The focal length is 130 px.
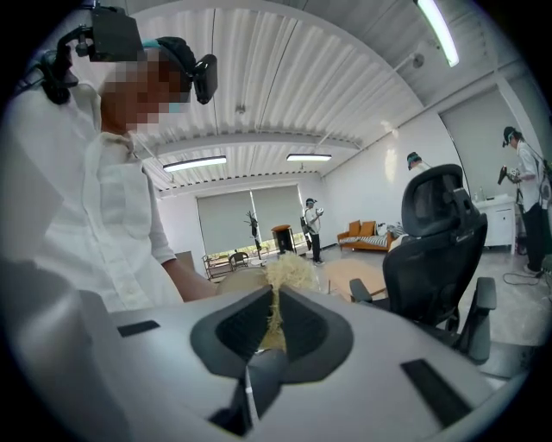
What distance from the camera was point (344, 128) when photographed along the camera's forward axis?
2275 mm

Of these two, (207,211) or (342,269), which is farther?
(207,211)

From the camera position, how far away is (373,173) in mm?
2897

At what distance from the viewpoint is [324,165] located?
410.2cm

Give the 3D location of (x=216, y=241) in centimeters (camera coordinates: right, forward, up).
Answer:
(-172.1, 338.0, -55.6)

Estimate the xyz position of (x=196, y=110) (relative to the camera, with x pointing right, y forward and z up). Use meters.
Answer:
(-1.125, 1.286, 1.515)

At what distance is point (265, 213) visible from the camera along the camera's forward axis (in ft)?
12.650

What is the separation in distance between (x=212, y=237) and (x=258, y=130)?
9.400ft

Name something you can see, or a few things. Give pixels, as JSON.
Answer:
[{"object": "scrubber", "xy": [284, 277]}]

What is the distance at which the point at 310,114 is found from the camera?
183.0 centimetres

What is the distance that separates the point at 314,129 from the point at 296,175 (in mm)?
1987

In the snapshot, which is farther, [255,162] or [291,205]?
[291,205]

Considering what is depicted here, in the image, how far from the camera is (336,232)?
14.248ft

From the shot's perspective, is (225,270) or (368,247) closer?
(368,247)

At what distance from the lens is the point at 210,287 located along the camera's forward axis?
28.6cm

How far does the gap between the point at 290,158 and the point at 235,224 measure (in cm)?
225.9

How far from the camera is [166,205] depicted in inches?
118.85

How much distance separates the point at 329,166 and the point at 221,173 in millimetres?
3422
